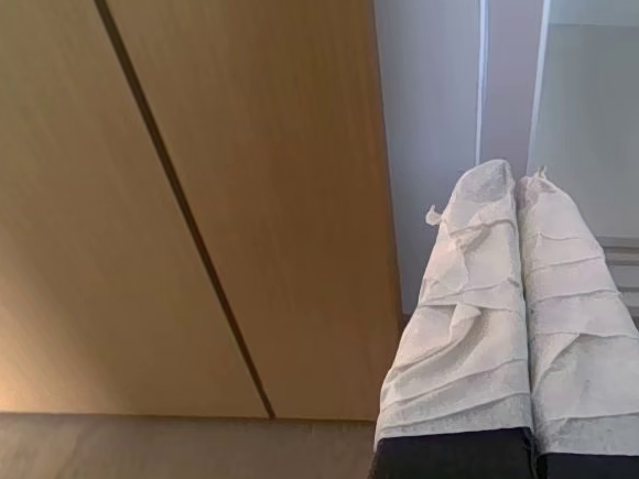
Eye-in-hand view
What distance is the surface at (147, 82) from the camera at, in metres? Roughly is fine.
0.49 metres
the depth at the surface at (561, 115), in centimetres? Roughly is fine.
105 centimetres
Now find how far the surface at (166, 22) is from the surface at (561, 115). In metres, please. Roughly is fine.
0.75 metres
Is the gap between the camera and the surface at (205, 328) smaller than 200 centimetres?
yes
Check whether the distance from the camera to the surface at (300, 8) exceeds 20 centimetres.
yes
